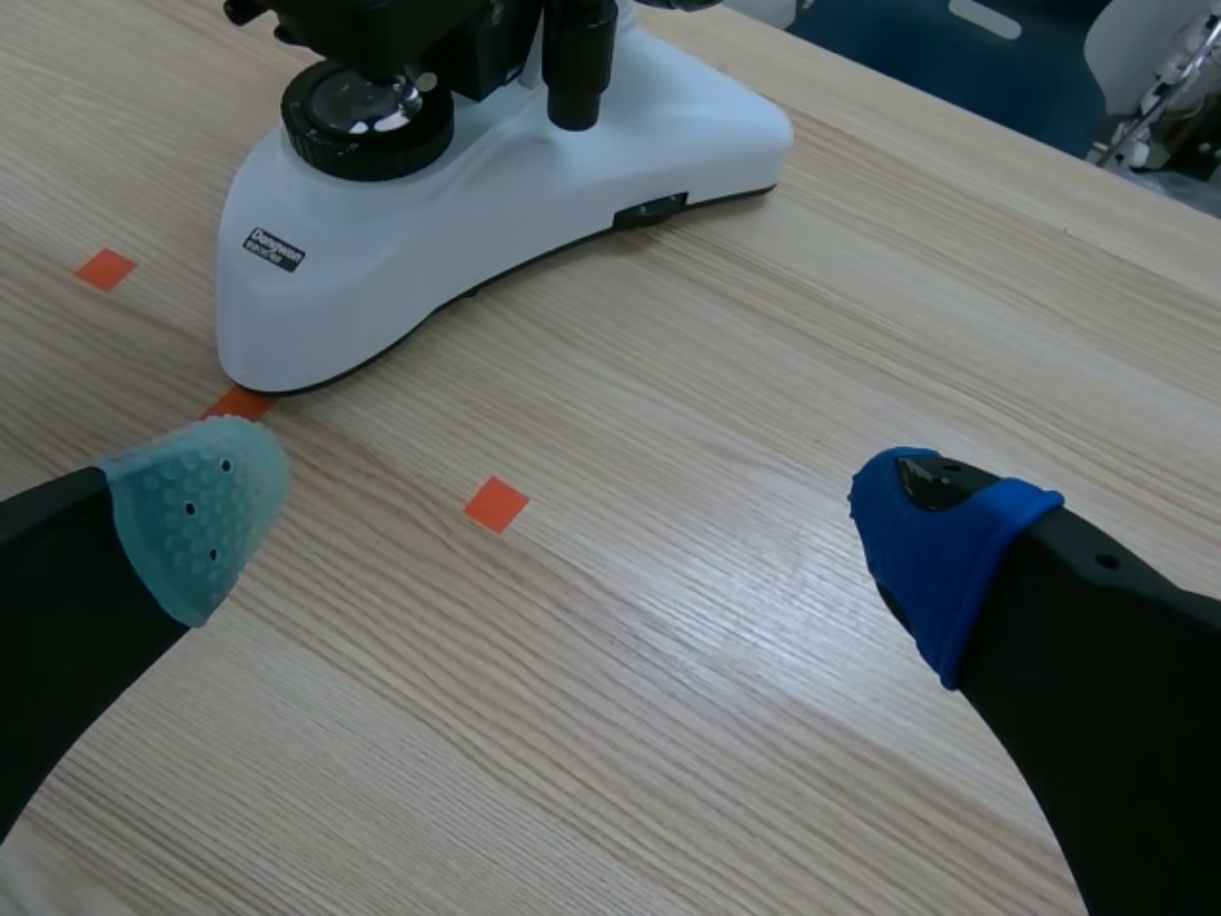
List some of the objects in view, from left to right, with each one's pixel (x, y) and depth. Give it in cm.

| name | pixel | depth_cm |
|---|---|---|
| orange square sticker | [107, 268] | 33.7 |
| orange square sticker | [237, 401] | 31.2 |
| white microscope | [435, 149] | 28.5 |
| orange square sticker | [496, 504] | 30.3 |
| dark blue chair | [1038, 84] | 102.0 |

